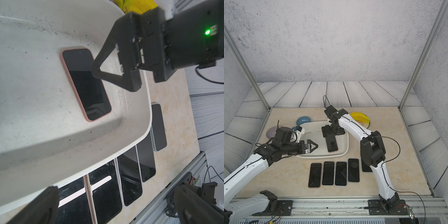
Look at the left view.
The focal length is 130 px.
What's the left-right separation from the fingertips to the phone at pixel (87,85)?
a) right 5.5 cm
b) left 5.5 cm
b
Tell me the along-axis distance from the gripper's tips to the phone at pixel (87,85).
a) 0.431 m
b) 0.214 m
b
